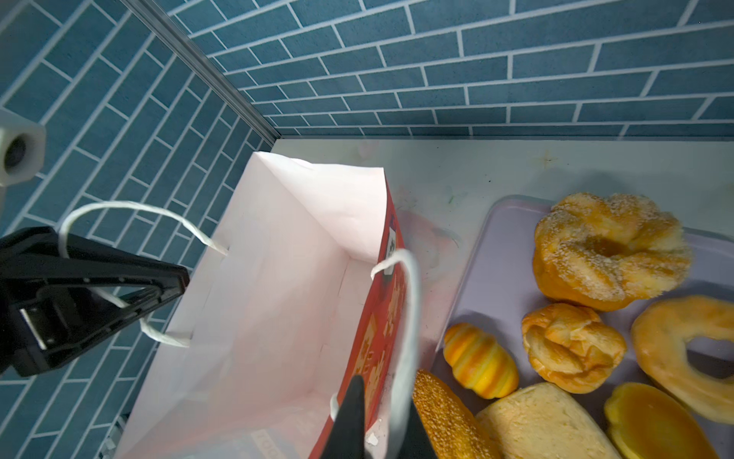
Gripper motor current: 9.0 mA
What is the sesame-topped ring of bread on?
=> It is on a pale purple tray.
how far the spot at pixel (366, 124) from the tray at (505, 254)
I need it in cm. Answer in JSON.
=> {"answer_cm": 38.3}
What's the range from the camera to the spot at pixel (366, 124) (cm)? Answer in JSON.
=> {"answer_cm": 57.0}
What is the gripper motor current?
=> 9.0 mA
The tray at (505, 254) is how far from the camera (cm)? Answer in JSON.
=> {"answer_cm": 37.6}
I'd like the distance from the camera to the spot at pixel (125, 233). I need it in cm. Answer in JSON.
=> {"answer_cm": 53.3}
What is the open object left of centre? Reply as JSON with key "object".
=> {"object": "paper gift bag"}
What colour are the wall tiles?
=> The wall tiles are blue.
